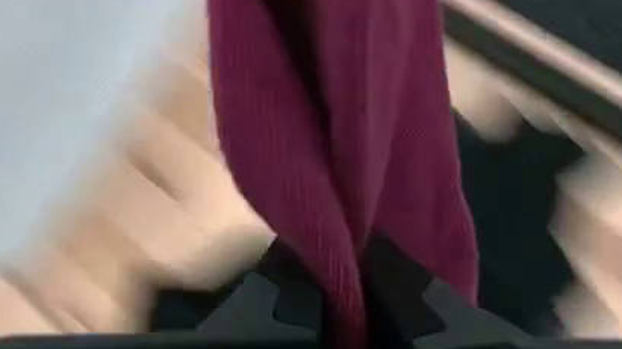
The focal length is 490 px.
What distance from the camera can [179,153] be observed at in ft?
1.261

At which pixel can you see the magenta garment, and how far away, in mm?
(344,269), 78 mm

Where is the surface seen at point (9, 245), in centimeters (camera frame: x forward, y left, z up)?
(38.1, 24.2, -5.7)

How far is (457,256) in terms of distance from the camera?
12.8cm

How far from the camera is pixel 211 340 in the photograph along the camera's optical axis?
0.036 meters

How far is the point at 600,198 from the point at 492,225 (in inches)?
3.30

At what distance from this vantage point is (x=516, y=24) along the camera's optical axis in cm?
36.9

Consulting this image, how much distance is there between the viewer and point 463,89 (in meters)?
0.371

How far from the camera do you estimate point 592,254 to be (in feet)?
1.090

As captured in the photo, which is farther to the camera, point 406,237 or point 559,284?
point 559,284

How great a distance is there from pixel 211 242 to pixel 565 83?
28.0 centimetres

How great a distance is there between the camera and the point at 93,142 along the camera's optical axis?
0.388m

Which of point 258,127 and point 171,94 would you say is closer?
point 258,127

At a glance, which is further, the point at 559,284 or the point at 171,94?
the point at 171,94

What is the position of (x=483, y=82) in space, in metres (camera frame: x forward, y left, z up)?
(0.370, -0.128, 0.069)

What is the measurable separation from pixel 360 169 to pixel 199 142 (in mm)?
313

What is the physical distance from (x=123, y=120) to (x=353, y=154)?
349mm

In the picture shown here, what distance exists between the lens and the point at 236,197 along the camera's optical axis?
14.74 inches
